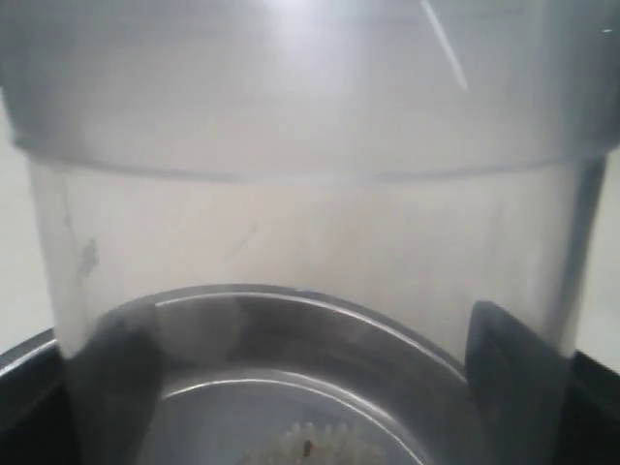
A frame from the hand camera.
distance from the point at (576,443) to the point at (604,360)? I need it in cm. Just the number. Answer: 24.3
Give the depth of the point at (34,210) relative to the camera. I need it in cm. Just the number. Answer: 29.8
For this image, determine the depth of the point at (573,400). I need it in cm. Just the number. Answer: 7.6
